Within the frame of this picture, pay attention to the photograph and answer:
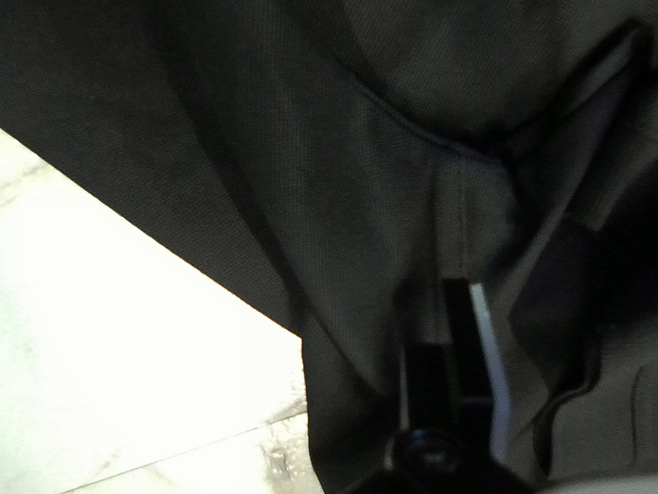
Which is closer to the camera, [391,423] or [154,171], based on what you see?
[154,171]

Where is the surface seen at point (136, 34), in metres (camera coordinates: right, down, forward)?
(-0.046, -0.051, 0.191)

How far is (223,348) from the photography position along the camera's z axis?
0.243 m

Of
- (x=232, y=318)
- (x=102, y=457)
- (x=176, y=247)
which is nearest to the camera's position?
(x=176, y=247)

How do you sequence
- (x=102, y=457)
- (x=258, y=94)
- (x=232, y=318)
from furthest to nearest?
(x=102, y=457)
(x=232, y=318)
(x=258, y=94)

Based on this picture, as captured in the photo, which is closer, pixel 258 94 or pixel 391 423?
pixel 258 94

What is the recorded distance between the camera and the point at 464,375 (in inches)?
4.34

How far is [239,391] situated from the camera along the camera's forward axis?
0.828 feet

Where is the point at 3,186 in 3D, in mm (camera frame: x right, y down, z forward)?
(-89, -16, 215)

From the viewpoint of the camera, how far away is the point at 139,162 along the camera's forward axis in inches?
8.08

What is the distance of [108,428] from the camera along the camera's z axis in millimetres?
260

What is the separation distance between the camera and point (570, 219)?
201mm

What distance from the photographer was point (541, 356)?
0.217 metres

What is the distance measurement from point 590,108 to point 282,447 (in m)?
0.154

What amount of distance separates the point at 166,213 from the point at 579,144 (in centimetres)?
11.2

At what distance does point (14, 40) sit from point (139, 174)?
4.2 centimetres

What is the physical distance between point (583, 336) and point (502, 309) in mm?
24

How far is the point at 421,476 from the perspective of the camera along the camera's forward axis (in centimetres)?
9.5

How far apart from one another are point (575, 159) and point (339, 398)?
0.102m

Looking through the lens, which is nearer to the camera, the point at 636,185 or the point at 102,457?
the point at 636,185

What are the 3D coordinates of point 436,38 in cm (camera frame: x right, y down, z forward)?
(2.7, -5.1, 19.0)

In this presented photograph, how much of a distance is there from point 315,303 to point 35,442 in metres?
0.125

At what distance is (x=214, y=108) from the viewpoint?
0.636 ft
